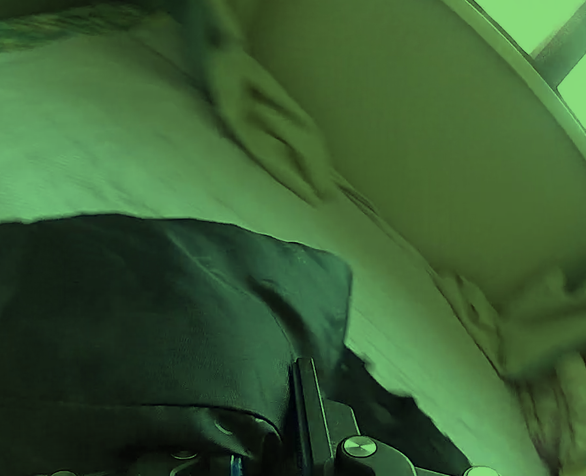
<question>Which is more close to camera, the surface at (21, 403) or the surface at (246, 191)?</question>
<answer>It's the surface at (21, 403).</answer>
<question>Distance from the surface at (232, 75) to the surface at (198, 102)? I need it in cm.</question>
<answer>~8.5 centimeters</answer>
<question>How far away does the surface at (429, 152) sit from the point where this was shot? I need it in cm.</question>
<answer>That's 87.0 centimeters.</answer>
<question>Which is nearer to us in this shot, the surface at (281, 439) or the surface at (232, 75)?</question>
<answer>The closer one is the surface at (281, 439).</answer>
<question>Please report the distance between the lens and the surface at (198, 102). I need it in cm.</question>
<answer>Estimated at 72.2 centimeters.</answer>
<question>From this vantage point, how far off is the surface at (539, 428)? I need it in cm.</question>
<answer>It's roughly 72.1 centimeters from the lens.</answer>
